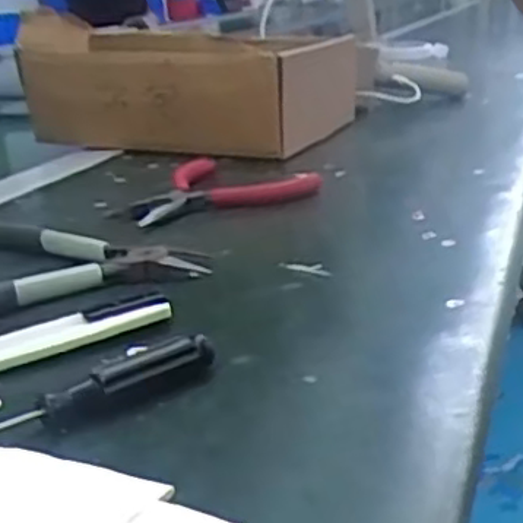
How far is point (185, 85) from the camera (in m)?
0.637
